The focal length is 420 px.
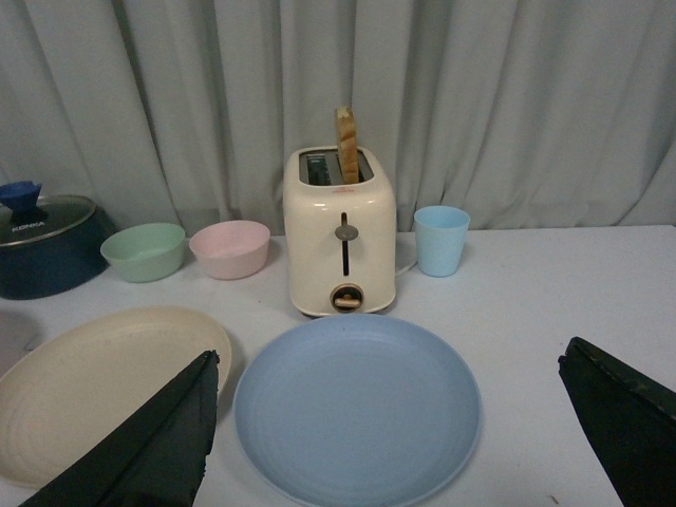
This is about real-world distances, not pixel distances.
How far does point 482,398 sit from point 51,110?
0.67 m

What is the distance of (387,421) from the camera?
386 mm

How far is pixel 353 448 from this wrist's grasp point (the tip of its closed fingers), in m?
0.30

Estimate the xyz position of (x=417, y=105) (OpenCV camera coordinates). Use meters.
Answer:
(0.113, -0.221, 0.602)

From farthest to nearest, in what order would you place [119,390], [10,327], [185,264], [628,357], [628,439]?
[185,264] → [10,327] → [628,357] → [119,390] → [628,439]

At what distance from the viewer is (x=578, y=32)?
21.31 inches

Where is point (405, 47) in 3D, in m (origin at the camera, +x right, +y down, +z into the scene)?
(0.085, -0.272, 0.538)

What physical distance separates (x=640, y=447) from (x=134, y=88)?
0.66m

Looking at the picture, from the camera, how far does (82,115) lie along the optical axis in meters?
0.58

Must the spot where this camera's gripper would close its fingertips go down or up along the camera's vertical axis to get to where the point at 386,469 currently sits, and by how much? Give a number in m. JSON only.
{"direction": "down", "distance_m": 0.152}

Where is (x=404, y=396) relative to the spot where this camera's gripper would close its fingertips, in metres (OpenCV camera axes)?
(0.056, 0.112, 0.309)

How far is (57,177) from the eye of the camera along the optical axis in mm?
644

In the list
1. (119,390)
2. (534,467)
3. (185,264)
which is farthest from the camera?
(185,264)

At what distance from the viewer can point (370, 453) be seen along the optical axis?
36.0cm

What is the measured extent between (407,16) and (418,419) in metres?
0.47

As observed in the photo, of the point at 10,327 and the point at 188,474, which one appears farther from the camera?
the point at 10,327

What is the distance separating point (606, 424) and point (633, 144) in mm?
711

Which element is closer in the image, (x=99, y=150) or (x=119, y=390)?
(x=119, y=390)

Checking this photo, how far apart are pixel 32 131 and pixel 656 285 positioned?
905 mm

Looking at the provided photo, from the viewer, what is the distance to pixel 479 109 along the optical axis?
23.19 inches

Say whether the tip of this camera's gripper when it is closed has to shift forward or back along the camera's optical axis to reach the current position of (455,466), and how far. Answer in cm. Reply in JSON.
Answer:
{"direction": "forward", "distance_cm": 23.0}

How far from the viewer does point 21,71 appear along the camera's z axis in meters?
0.55

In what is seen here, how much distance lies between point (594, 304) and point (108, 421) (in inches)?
22.69

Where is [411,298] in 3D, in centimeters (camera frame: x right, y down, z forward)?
(9.7, 5.3, 56.3)

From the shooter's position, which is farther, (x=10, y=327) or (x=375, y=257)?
(x=10, y=327)

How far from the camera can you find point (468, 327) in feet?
1.67

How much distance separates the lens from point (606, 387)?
83 millimetres
